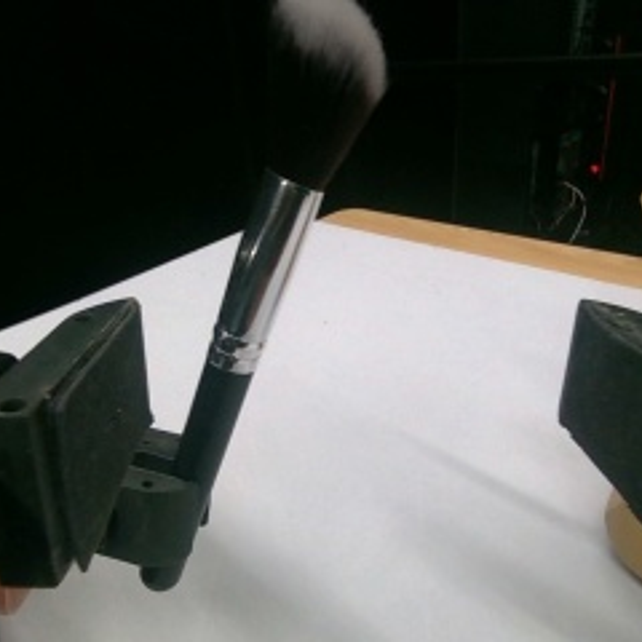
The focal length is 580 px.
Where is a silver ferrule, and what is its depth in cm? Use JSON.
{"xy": [287, 204], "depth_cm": 12.2}
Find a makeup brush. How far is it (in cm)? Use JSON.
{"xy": [325, 86], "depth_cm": 11.0}
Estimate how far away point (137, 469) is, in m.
0.15
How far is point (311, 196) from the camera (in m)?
0.12
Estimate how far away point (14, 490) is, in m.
0.07
